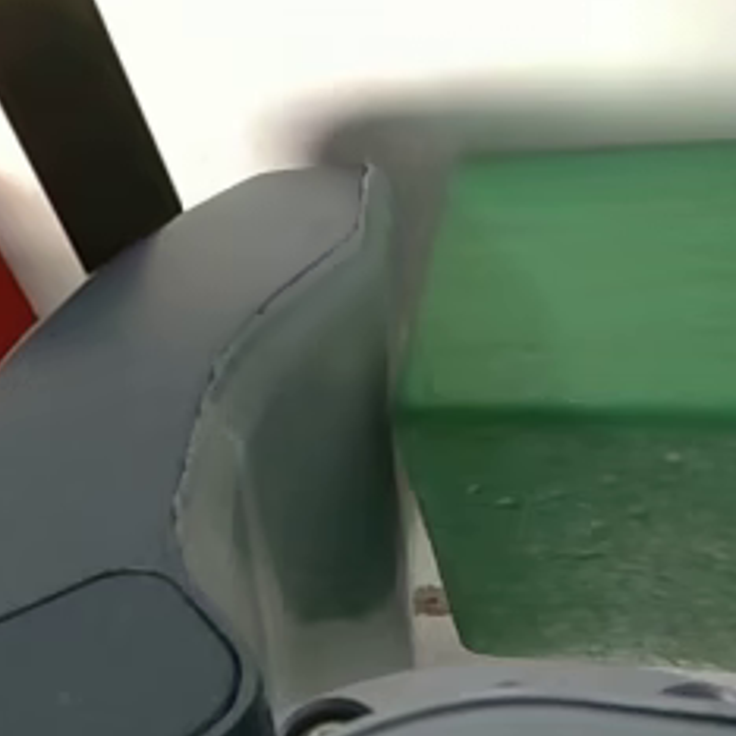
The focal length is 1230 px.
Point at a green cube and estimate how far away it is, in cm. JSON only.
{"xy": [630, 369], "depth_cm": 10.8}
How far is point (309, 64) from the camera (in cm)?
13.4
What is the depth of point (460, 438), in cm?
11.0
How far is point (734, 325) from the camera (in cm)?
10.8
